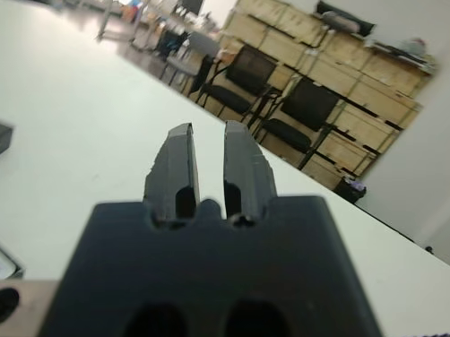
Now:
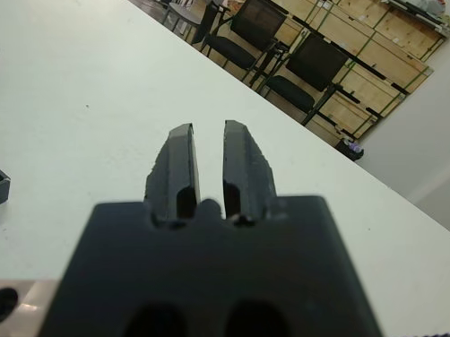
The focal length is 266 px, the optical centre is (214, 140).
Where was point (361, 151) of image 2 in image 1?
[364, 188]
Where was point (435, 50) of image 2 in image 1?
[421, 87]
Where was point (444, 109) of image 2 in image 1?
[439, 143]
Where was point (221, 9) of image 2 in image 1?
[216, 61]
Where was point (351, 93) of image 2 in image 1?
[346, 132]
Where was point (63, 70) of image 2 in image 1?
[72, 142]
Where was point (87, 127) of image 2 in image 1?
[95, 200]
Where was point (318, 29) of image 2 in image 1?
[308, 74]
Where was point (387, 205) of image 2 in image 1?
[397, 254]
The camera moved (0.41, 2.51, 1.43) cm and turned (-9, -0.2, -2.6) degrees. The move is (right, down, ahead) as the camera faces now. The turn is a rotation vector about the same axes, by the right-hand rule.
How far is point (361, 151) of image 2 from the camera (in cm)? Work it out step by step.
In image 1: (364, 188)
Lens distortion: small
Without the rotation = (364, 188) rotated by (9, 0.2, 2.6) degrees = (361, 152)
Shift in y = 152 - 151 = 1 px, too small to triangulate
Depth ≈ 267.5 cm
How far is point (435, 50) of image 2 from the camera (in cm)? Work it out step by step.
In image 1: (421, 87)
Lens distortion: small
Without the rotation = (421, 87) rotated by (9, 0.2, 2.6) degrees = (435, 52)
Shift in y = 52 - 50 = 2 px, too small to triangulate
Depth ≈ 252.7 cm
